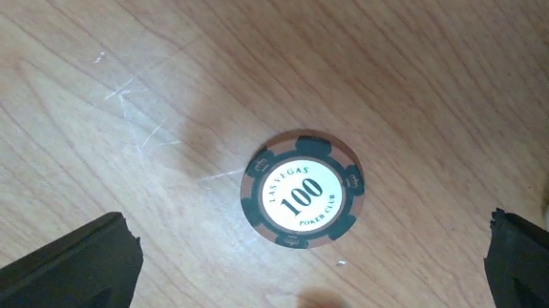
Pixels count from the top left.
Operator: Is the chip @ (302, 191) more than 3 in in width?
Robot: No.
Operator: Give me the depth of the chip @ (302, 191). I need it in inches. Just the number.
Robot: 4.7
